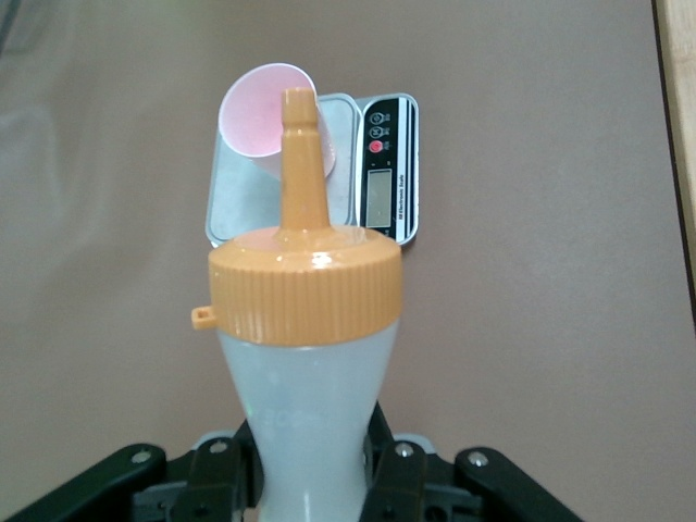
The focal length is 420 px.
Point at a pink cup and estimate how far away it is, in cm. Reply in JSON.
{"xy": [250, 119], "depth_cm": 31.7}
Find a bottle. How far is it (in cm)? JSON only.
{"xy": [306, 309], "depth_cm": 9.6}
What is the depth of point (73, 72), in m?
0.56
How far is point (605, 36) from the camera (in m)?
0.37
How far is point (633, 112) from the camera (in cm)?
34.8
